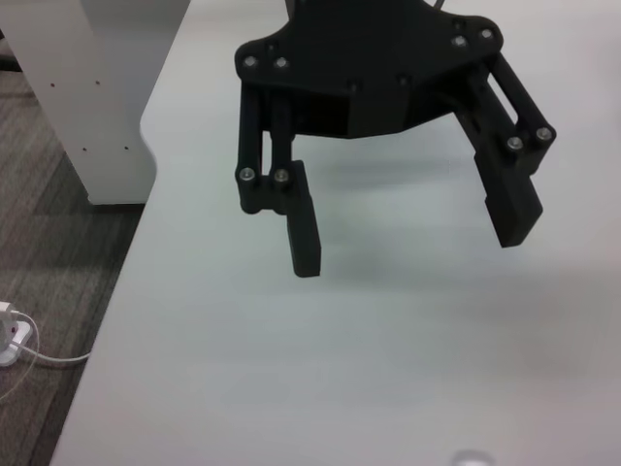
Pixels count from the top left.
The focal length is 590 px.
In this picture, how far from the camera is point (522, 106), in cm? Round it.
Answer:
20
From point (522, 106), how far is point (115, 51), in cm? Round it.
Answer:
100
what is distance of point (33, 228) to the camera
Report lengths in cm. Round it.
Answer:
160
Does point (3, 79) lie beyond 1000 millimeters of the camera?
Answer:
Yes
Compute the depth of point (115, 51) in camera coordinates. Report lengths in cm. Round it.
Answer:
107
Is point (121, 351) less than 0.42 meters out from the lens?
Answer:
Yes
